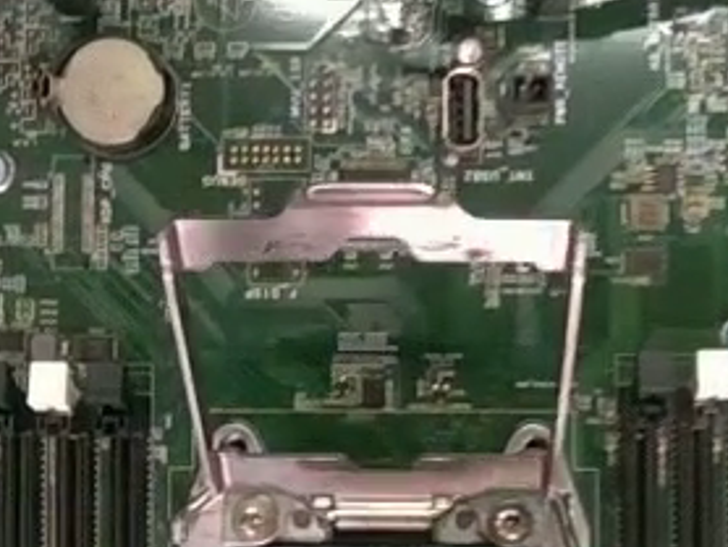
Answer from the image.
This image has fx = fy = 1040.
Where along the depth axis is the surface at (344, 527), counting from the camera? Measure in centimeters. 18.7
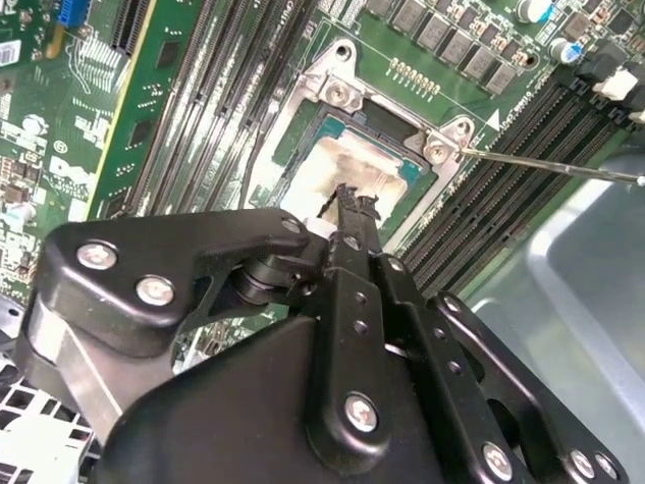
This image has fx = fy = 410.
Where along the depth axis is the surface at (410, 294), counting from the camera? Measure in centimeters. 11.5
